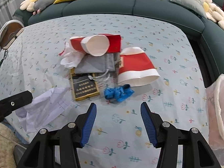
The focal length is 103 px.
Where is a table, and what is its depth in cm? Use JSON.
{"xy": [151, 150], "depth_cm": 15.4}
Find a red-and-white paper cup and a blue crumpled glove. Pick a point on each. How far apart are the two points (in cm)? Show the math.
Red-and-white paper cup: pixel (136, 67), depth ≈ 21.1 cm
Blue crumpled glove: pixel (118, 93), depth ≈ 19.4 cm
Difference across the image ≈ 6.2 cm
Depth difference = 21.1 - 19.4 = 1.7 cm
Distance = sqrt(difference across the image^2 + depth difference^2) = sqrt(6.2^2 + 1.7^2) = 6.4 cm
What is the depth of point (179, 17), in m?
0.642
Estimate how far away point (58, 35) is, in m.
0.349
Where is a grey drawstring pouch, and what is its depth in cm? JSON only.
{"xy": [98, 64], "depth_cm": 23.5}
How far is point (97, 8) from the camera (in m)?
0.720
